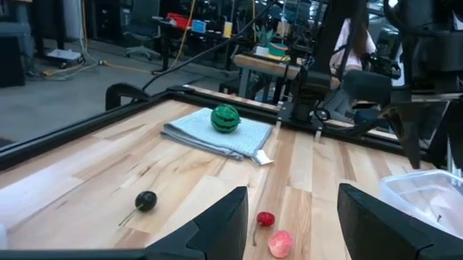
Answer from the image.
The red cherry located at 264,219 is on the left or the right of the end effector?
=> left
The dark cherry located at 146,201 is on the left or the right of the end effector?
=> left
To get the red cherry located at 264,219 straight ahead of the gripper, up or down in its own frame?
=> down
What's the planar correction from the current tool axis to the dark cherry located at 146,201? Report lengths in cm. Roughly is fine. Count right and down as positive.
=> -15, 11
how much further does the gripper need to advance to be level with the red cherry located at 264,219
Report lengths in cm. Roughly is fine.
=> 19
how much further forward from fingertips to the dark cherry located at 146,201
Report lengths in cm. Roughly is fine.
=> 18
